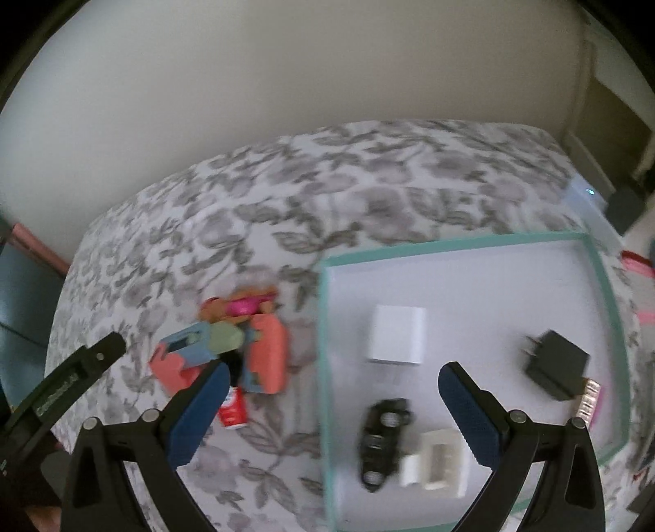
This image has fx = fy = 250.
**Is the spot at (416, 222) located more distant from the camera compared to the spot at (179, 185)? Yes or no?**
no

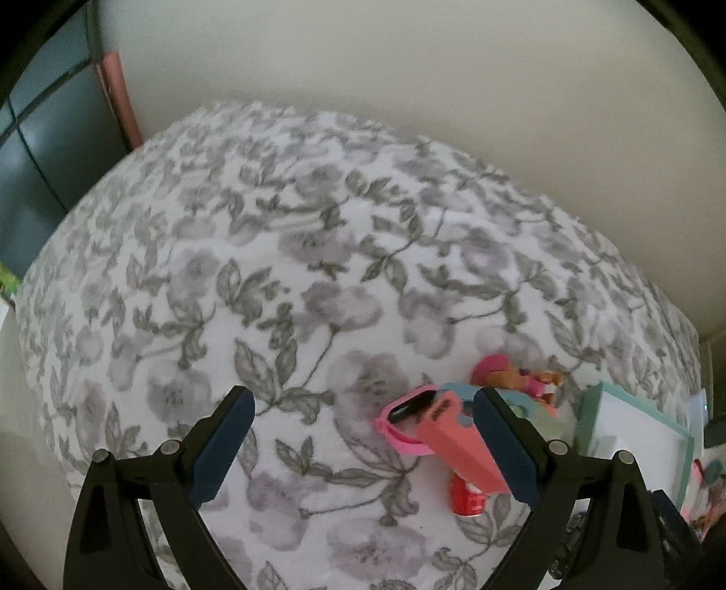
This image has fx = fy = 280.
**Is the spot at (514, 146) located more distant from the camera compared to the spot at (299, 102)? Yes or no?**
no

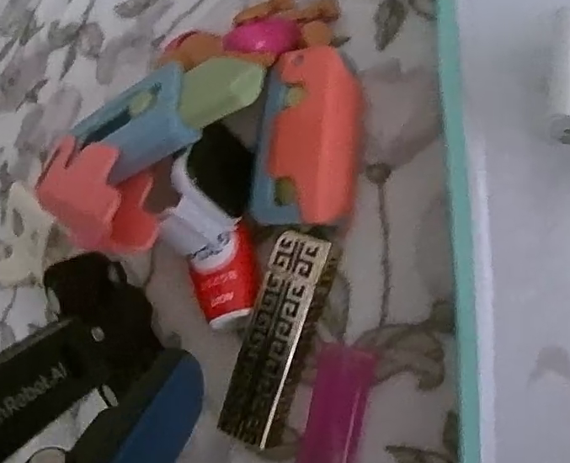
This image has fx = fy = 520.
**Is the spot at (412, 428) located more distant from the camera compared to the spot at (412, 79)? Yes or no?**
no

